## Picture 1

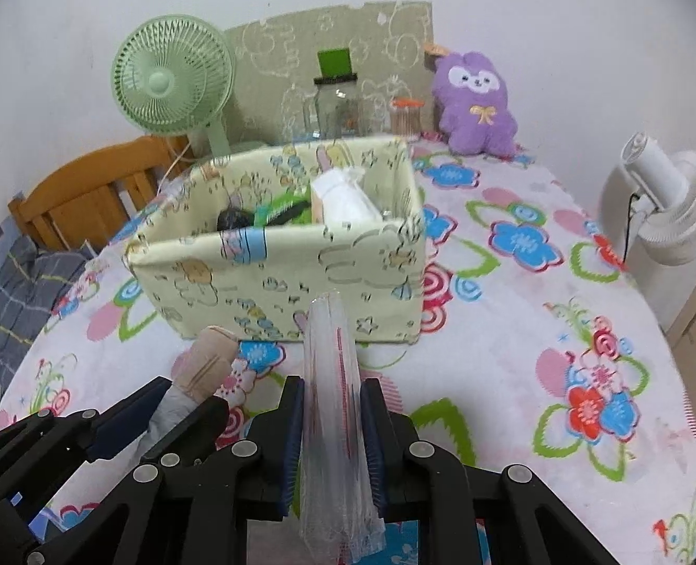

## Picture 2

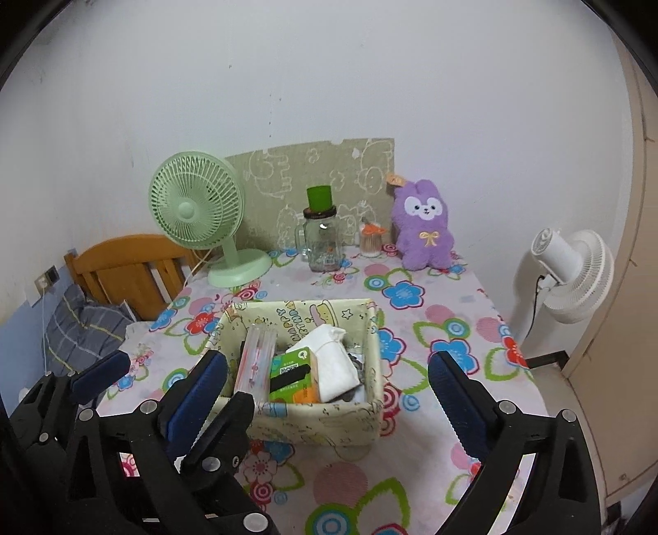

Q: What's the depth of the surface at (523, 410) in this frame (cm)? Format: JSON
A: {"answer_cm": 22.8}
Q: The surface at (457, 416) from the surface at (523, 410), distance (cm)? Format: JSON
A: {"answer_cm": 28.3}
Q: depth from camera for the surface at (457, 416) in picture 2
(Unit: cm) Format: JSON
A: {"answer_cm": 7.9}
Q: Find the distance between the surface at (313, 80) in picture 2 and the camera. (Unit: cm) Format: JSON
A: {"answer_cm": 46.6}
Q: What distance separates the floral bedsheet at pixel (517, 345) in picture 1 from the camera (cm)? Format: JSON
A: {"answer_cm": 20.8}
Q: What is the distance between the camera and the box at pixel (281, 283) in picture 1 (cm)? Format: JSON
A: {"answer_cm": 19.0}
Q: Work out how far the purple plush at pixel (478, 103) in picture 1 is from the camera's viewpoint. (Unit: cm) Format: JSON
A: {"answer_cm": 44.3}
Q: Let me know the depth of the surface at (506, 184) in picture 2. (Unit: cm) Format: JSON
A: {"answer_cm": 54.6}
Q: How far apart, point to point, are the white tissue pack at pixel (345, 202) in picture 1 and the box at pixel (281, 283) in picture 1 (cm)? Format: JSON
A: {"answer_cm": 8.4}
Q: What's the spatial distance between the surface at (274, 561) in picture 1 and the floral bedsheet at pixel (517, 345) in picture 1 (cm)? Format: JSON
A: {"answer_cm": 21.1}
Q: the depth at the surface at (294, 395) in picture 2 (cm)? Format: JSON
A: {"answer_cm": 23.5}
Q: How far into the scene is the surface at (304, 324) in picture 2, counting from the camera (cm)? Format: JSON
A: {"answer_cm": 33.7}
